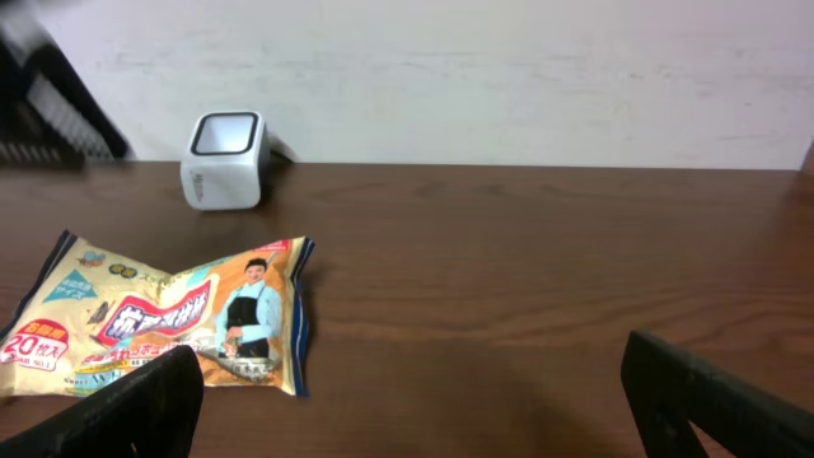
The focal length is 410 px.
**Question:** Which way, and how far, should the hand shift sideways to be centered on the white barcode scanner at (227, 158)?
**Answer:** 20.3 centimeters left

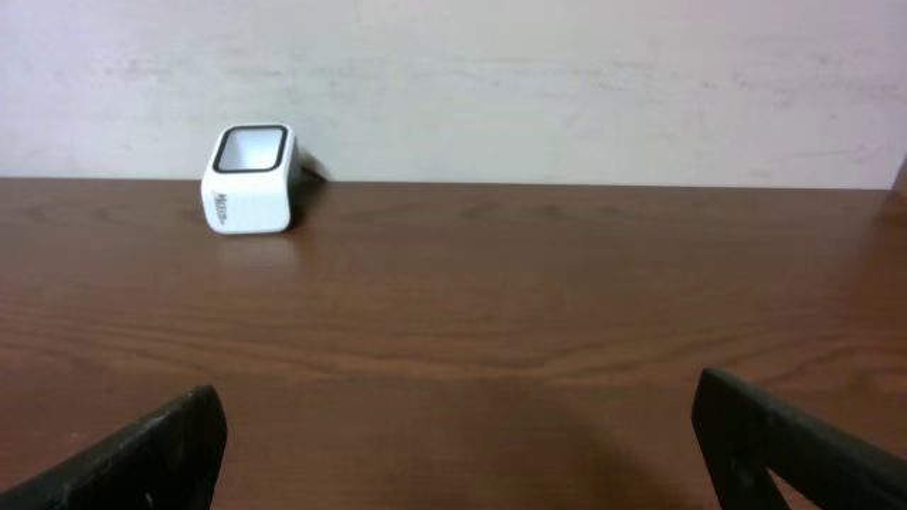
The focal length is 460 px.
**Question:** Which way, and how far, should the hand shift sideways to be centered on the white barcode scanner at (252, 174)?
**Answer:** 20.3 centimeters left

